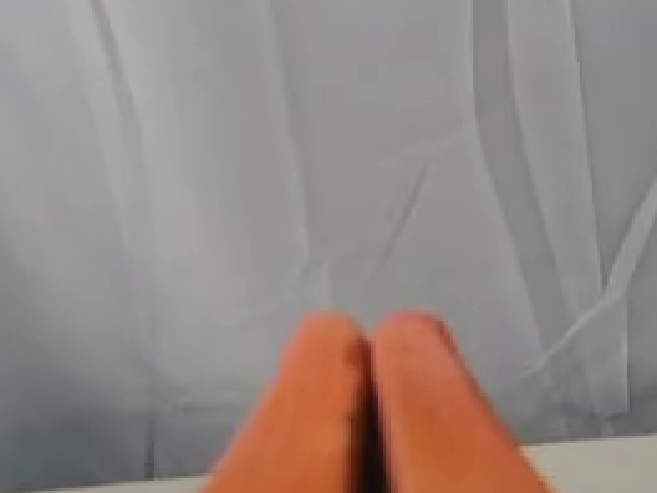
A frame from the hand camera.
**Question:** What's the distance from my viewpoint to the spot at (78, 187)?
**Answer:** About 66.4 cm.

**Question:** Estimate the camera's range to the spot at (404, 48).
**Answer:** About 63.0 cm.

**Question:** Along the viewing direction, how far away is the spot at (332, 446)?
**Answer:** About 9.3 cm.

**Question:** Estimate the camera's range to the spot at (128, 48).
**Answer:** About 63.1 cm.

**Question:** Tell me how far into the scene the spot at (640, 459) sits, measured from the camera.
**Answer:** About 65.5 cm.

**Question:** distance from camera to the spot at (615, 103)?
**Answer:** About 64.4 cm.

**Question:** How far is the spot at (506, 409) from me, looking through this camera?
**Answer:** About 71.7 cm.

